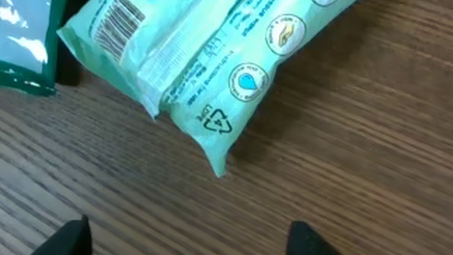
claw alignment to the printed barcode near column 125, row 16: Left: 2.2 centimeters / up: 2.5 centimeters.
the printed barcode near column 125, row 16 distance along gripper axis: 8.1 centimeters.
